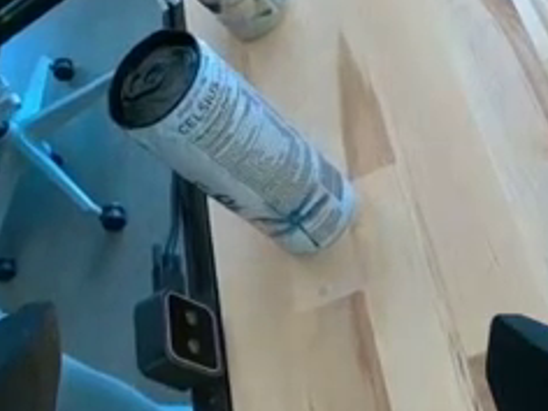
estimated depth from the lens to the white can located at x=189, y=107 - 14 in
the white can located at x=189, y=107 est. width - 2 in
